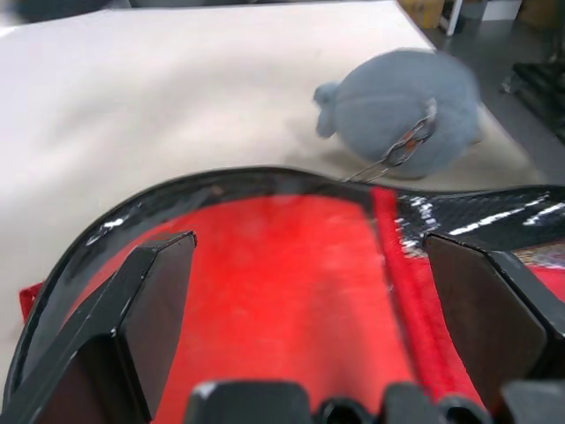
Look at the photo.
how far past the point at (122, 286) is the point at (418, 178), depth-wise About 143 mm
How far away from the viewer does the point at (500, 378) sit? About 68 mm
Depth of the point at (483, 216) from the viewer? About 157 mm
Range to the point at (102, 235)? About 170 mm
